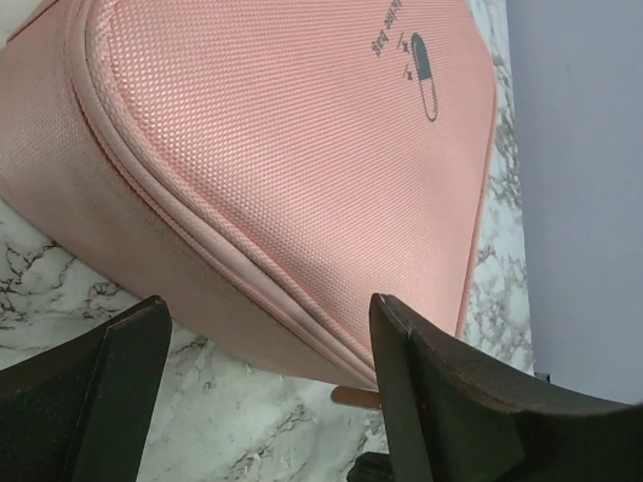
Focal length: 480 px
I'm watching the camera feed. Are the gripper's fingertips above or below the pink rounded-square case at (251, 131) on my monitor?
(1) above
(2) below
(2) below
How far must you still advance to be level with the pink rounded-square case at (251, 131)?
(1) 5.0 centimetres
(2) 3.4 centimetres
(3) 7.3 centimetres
(2) 3.4 centimetres
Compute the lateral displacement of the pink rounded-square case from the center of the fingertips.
Left: 0.4 centimetres.
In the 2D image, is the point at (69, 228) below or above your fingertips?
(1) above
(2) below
(1) above
